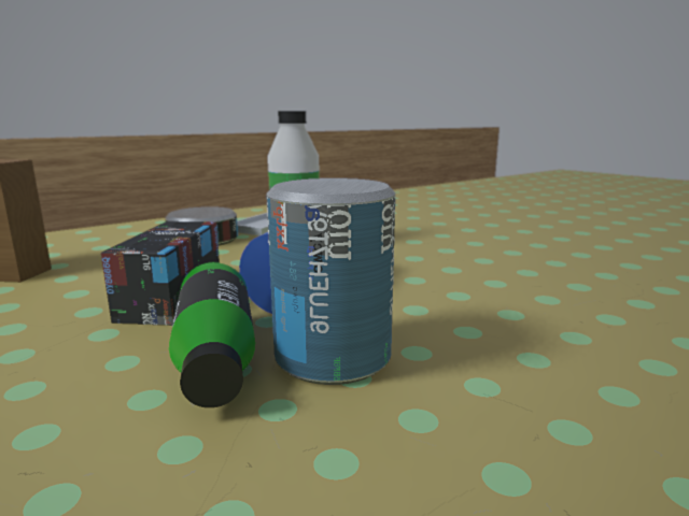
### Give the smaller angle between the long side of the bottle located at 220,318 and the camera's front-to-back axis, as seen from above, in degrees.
14 deg

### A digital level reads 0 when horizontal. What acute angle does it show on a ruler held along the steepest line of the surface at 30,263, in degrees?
90 deg

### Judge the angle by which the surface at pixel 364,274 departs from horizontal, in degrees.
90 deg

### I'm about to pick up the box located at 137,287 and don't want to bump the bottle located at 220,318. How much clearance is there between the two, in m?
0.008 m

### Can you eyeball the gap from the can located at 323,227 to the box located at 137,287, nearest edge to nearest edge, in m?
0.092 m

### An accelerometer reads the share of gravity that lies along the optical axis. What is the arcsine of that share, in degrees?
16 deg

